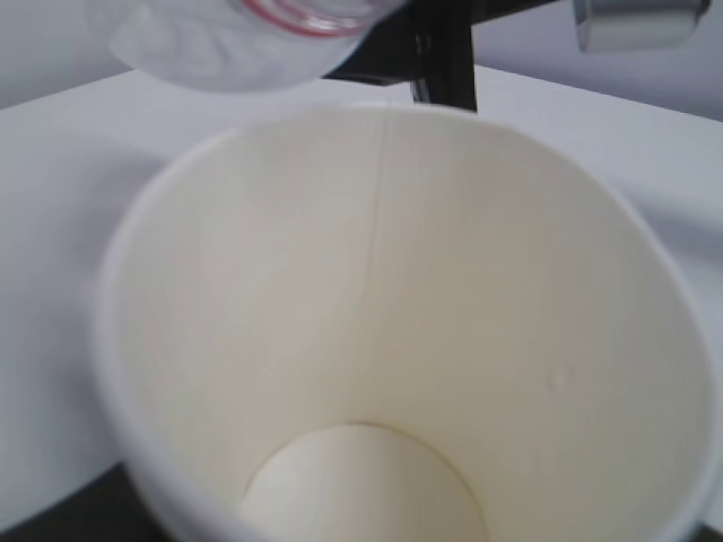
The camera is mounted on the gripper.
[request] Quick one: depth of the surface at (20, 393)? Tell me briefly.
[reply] Looks like 0.192 metres.
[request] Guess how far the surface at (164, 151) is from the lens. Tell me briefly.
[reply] Depth: 0.352 metres.
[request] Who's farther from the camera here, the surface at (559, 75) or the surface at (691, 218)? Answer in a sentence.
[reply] That's the surface at (559, 75).
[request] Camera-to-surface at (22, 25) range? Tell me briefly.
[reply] Approximately 0.384 metres.
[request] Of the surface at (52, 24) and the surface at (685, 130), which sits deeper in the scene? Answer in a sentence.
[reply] The surface at (685, 130) lies farther out.
